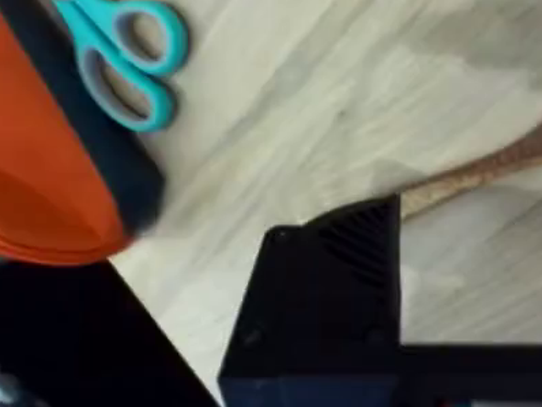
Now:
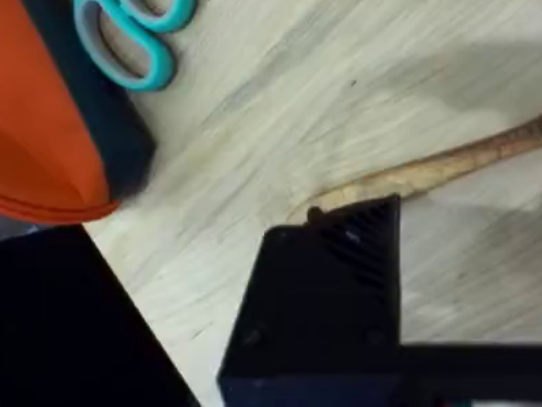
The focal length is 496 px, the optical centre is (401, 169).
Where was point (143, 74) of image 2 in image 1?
[146, 115]
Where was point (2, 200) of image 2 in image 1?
[26, 249]
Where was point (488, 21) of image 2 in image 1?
[465, 49]
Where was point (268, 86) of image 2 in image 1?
[263, 120]
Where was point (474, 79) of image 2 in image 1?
[456, 106]
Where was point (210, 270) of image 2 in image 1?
[225, 294]
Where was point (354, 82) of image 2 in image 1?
[343, 112]
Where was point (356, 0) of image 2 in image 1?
[338, 35]
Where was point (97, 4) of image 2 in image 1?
[97, 53]
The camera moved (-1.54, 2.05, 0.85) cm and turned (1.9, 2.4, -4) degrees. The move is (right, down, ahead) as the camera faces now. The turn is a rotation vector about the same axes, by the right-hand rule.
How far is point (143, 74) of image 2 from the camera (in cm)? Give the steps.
Match in image 1: (146, 115)
Lens distortion: small
Without the rotation = (146, 115) rotated by (-1.9, -2.4, 4) degrees = (124, 112)
Disparity in y = 112 − 74 = 38 px
Pixels from centre = 112 − 169 = -57 px
Depth = (focal length × move down − pixels from centre × move ahead) / disparity = (496 × 2.05 − (-57) × 0.85) / 38 = (1016.8 − (-48.45)) / 38 = 1065.25 / 38 = 28.0 cm
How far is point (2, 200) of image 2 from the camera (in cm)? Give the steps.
Match in image 1: (26, 249)
Lens distortion: small
Without the rotation = (26, 249) rotated by (-1.9, -2.4, 4) degrees = (-15, 241)
Disparity in y = 241 − 200 = 41 px
Pixels from centre = 241 − 169 = 72 px
Depth = (focal length × move down − pixels from centre × move ahead) / disparity = (496 × 2.05 − 72 × 0.85) / 41 = (1016.8 − 61.2) / 41 = 955.6 / 41 = 23.3 cm
